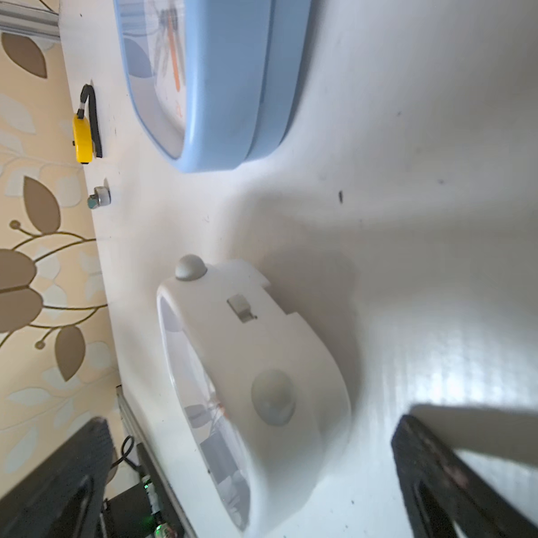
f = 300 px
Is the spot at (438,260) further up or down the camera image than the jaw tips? In the camera image, the spot at (438,260) appears further up.
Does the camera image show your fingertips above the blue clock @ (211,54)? No.
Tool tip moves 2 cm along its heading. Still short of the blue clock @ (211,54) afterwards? Yes
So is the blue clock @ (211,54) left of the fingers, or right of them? Left, that's it.
